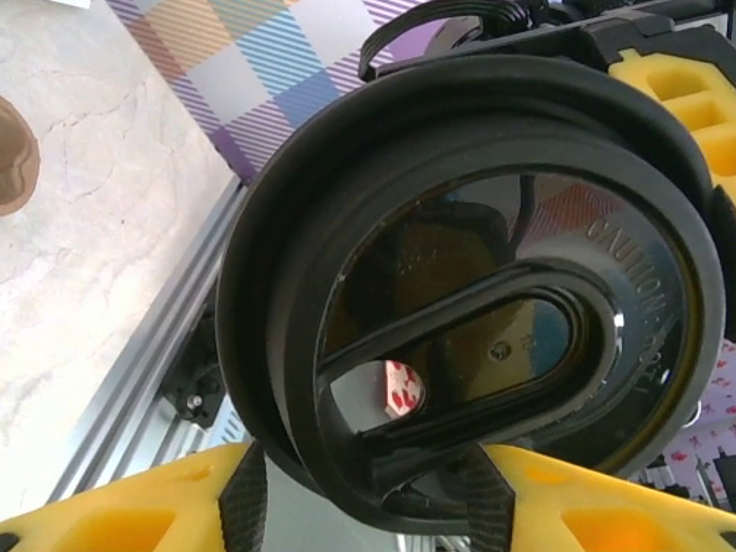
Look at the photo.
Query: Let me know the depth of the point at (220, 396). [mm]
Result: It's roughly 595 mm from the lens.
Query: Tell me the distance between the camera and the point at (483, 243). [mm]
Result: 90 mm.
Query: Please determine how far apart the point at (281, 179) and the point at (220, 396) are. [mm]
Result: I'd say 545 mm.
Query: In the actual world, the point at (199, 259) is how far from the point at (483, 243) in mm?
Result: 607 mm or so.
Query: What is the depth value of the point at (571, 369) in mm?
Result: It's roughly 103 mm from the lens.
Query: what depth is the point at (125, 461) at
[mm]
Result: Somewhere near 488 mm.
Query: What distance is the point at (281, 179) from the camera at in mm?
Result: The camera is 87 mm from the point at (281, 179).
